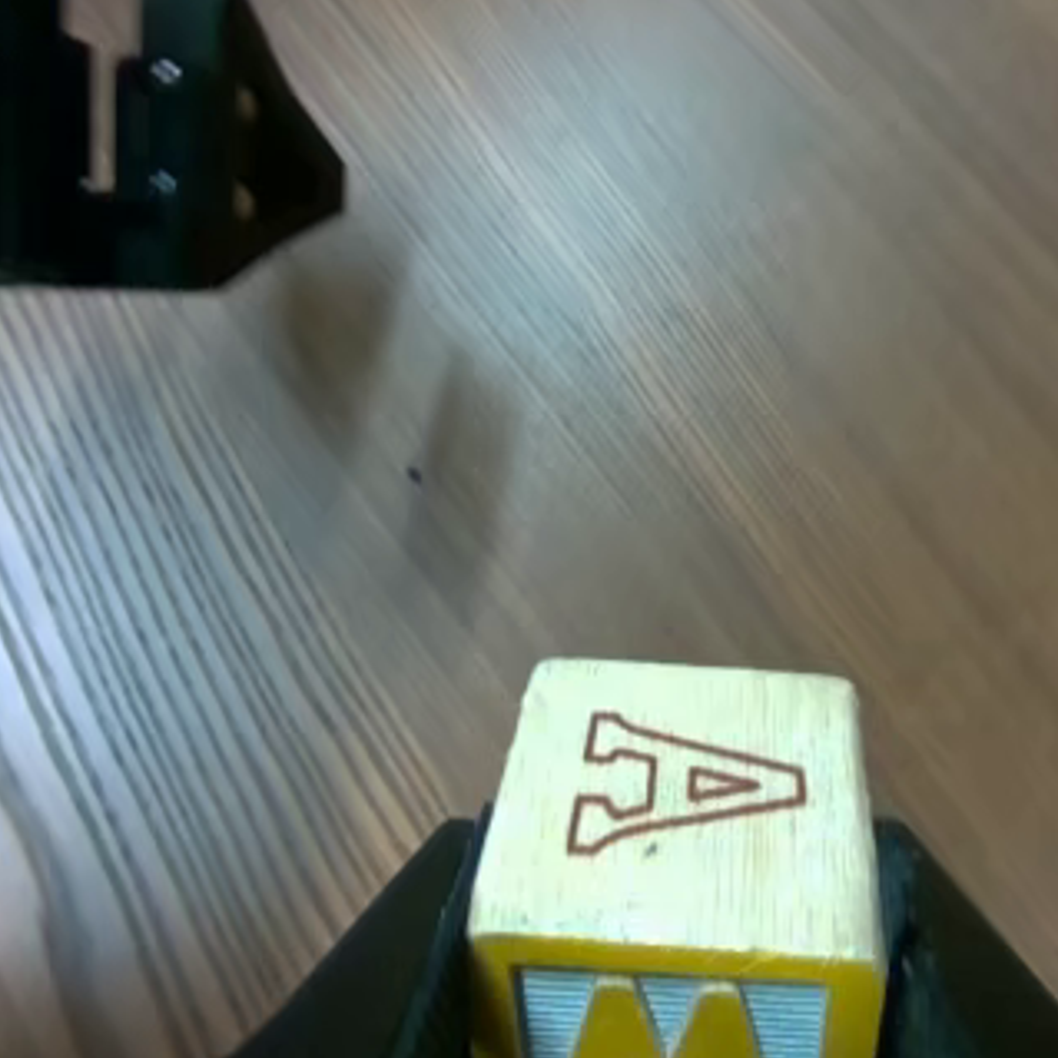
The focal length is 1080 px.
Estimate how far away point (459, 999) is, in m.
0.080
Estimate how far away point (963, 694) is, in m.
0.333
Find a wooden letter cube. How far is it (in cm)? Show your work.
Position in the image: (674, 883)
Edges: (479, 868), (873, 868)
Span in pixels = 873 − 479 = 394 px
Actual span ≈ 3.0 cm
Distance = focal length × actual span / span in pixels = 1080 × 3.0 / 394 = 8.2 cm
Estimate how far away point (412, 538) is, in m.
0.351
